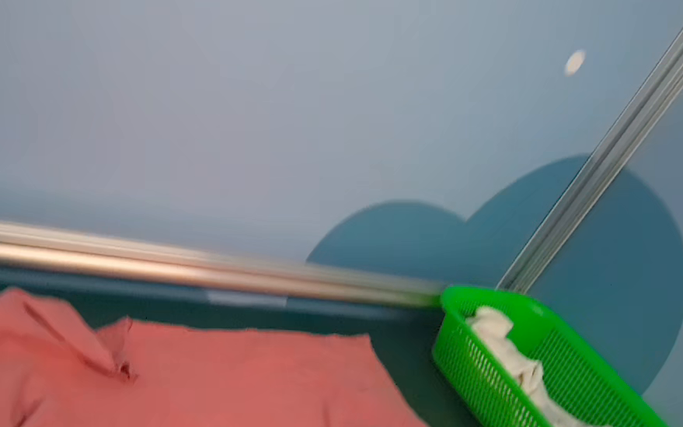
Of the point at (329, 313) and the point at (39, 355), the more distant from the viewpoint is the point at (329, 313).
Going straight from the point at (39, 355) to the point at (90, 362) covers 4 centimetres.
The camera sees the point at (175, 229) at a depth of 64 centimetres.
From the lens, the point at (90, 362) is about 44 centimetres away.
